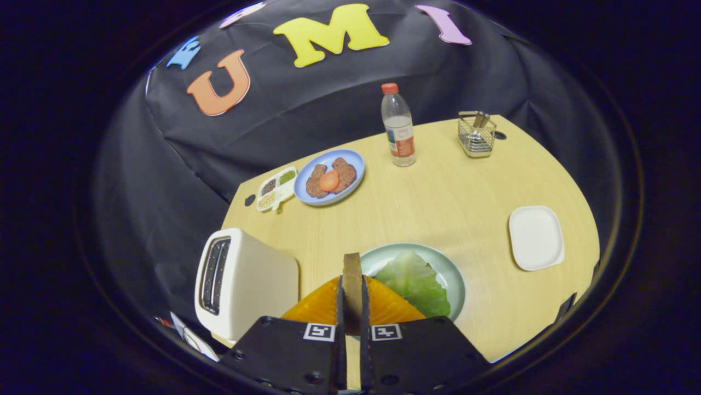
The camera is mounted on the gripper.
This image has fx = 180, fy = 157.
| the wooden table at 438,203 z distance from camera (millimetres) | 338 |
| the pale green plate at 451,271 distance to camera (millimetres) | 221 |
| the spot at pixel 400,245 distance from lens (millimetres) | 276 |
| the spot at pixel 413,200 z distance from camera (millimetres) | 362 |
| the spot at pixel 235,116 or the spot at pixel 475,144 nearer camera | spot at pixel 475,144 |
